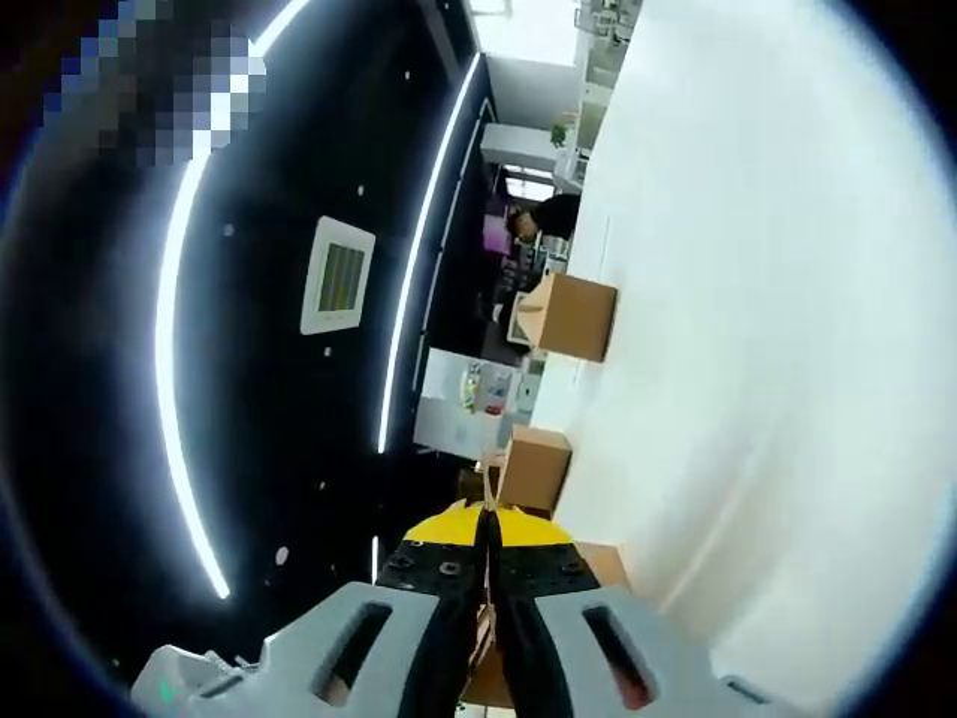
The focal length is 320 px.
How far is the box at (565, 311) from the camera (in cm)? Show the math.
True size: about 9.3 cm
Edge pixels: (556, 351), (573, 276)
Size in the image = sqrt((573 - 556)^2 + (351 - 276)^2) = 77 px
Distance from the camera = focal length * true size / size in the image = 320 * 9.3 / 77 = 38.6 cm
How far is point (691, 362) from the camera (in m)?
0.16
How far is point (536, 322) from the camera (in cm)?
39.3
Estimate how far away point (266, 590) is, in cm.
191.8
